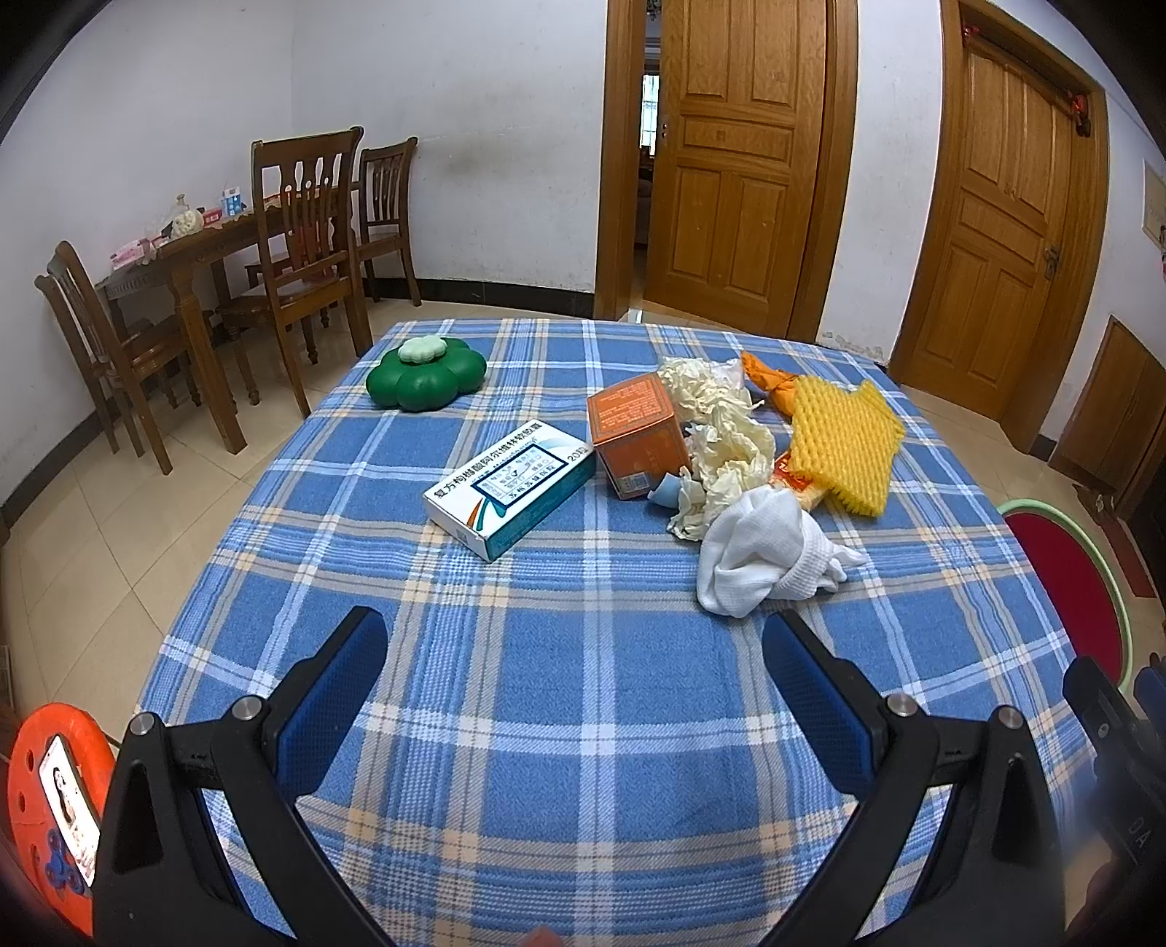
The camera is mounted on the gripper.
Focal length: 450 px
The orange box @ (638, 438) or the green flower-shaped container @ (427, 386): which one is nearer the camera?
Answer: The orange box
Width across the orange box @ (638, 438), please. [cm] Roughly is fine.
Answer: 4 cm
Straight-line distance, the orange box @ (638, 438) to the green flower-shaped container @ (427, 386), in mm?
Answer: 168 mm
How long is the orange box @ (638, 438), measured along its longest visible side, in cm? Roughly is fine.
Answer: 6 cm
